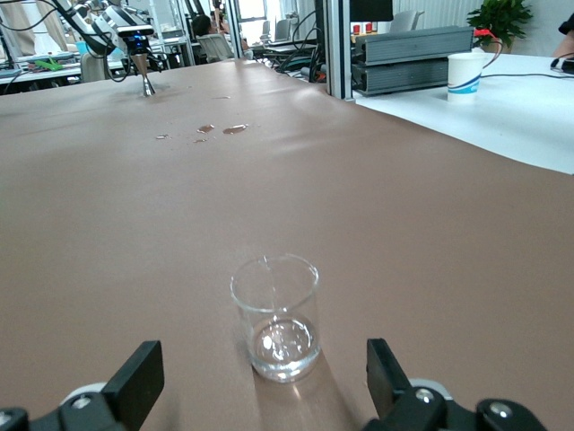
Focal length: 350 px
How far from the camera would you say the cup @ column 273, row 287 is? Depth: 22.3 cm.
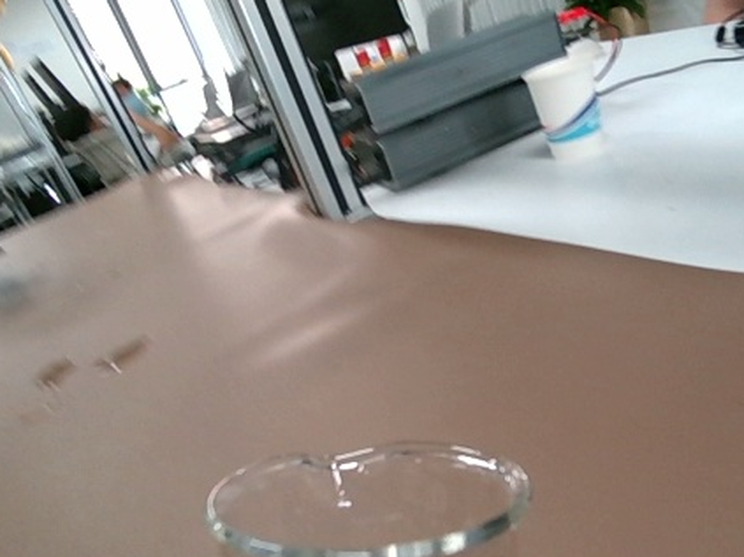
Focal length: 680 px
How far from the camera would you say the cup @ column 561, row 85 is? Depth: 62.6 cm.
